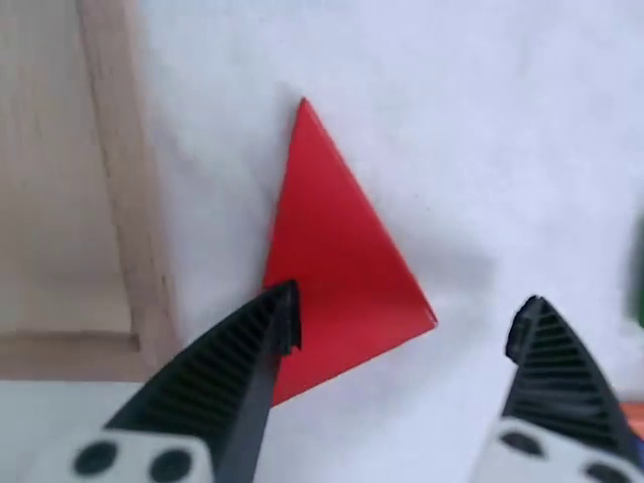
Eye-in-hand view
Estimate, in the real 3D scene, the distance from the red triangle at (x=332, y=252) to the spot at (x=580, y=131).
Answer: 75 mm
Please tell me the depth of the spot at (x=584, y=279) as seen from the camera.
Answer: 135 mm
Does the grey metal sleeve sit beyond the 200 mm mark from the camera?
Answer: I'd need a view that shows the grey metal sleeve, and this one doesn't.
